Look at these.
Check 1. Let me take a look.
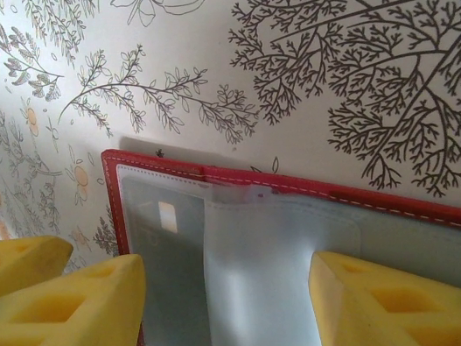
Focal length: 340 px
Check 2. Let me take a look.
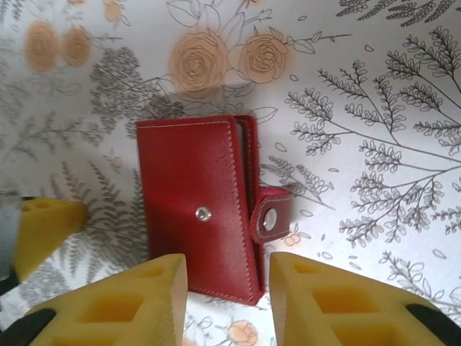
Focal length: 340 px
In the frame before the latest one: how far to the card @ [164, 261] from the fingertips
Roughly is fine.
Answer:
6cm.
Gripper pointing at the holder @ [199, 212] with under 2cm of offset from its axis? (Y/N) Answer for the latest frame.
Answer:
N.
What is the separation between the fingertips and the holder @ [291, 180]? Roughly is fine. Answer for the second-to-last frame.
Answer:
3cm.
